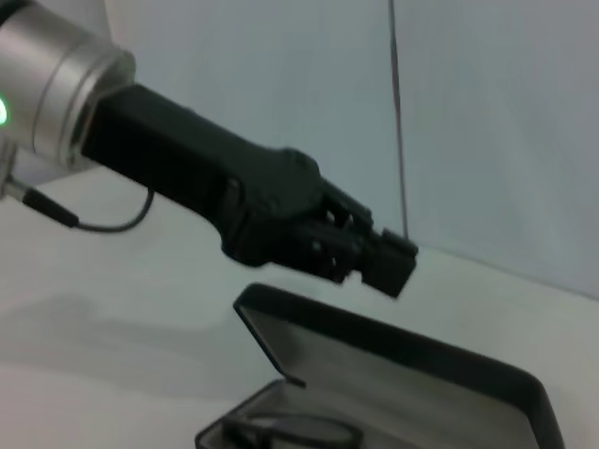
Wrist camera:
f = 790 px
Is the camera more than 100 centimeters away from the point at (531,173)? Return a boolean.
False
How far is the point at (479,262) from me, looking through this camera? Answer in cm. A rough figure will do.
52 centimeters.
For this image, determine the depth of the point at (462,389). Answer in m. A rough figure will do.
0.30 meters.
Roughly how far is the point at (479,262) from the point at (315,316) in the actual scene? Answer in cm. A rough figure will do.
21 centimeters.
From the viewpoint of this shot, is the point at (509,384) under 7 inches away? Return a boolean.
False
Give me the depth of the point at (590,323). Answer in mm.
444 millimeters.
